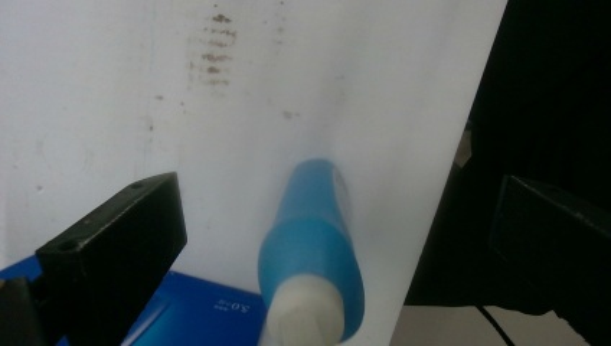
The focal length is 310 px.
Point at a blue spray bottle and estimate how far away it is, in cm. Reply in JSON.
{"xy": [310, 281], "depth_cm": 13.3}
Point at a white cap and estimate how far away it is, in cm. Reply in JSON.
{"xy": [306, 309], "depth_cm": 12.4}
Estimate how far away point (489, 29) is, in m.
0.27
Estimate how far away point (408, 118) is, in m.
0.29
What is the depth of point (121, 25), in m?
0.29
